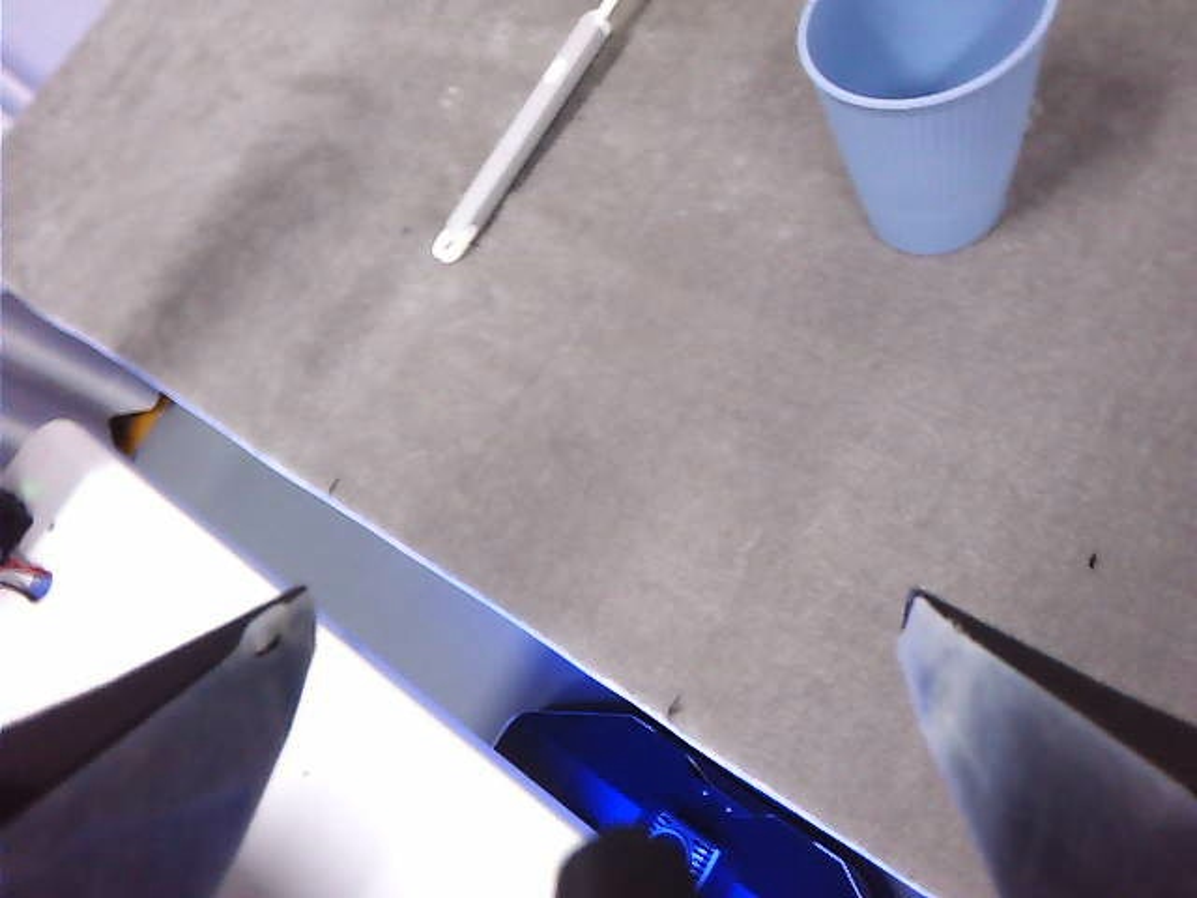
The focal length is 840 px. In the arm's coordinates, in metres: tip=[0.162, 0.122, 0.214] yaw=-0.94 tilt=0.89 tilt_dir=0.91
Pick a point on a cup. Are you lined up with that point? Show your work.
Cup: at (911, 150)
Where the gripper would land if it went straight down: (796, 767)
Offset right in the picture ≈ 0.070 m
Offset up in the picture ≈ 0.189 m
Picture right, in the arm's axes = (cos(yaw), sin(yaw)) = (cos(-0.94), sin(-0.94)) = (0.590, -0.808)
Picture up, in the arm's axes = (-sin(yaw), cos(yaw)) = (0.808, 0.590)
Move = offset right * picture right + offset up * picture up = 0.070 * (0.590, -0.808) + 0.189 * (0.808, 0.590) = (0.194, 0.055) m
Goal = tip + move = (0.162, 0.122) + (0.194, 0.055) = (0.356, 0.177) m
Distance to move = sqrt(0.194^2 + 0.055^2) = 0.202 m
Lined up (within 0.02 m)? 0.202 >= 0.02, so no
